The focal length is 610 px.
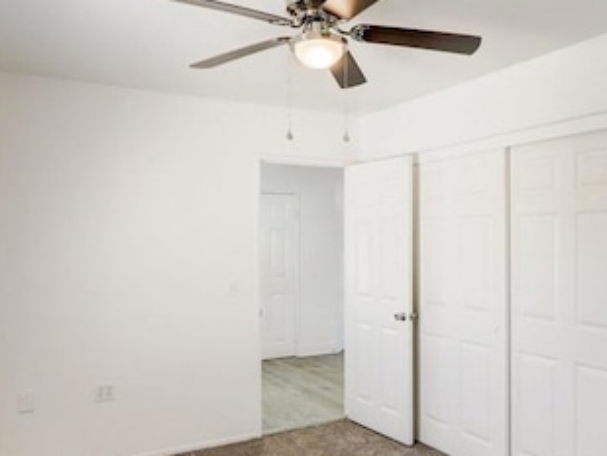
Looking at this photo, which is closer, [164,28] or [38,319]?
[164,28]

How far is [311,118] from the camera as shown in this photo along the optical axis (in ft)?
15.7

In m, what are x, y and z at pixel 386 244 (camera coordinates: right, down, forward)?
(0.63, 0.13, 4.45)

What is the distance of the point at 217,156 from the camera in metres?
4.46

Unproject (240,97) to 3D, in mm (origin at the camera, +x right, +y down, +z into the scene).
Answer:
(-421, -920, 4395)

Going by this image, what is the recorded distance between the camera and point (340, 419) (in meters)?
4.85

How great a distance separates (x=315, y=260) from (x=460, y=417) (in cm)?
387

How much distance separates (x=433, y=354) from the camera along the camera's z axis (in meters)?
4.17

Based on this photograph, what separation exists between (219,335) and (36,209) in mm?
1434

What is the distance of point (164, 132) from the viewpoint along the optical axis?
430 centimetres

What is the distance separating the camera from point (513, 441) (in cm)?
349

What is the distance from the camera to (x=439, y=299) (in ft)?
13.5

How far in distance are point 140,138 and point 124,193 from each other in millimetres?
386

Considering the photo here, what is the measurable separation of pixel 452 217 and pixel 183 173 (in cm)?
188

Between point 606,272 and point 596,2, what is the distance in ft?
4.34

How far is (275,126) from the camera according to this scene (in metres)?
4.65

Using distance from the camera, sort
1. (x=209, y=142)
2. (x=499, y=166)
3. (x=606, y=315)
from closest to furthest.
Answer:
(x=606, y=315) → (x=499, y=166) → (x=209, y=142)

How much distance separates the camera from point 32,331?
394 cm

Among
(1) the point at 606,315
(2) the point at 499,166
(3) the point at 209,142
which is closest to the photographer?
(1) the point at 606,315

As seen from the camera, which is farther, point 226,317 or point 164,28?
point 226,317

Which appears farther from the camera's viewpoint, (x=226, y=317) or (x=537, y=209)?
(x=226, y=317)

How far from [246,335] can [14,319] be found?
4.85ft

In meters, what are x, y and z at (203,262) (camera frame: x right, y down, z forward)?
(-0.68, 0.25, 4.41)
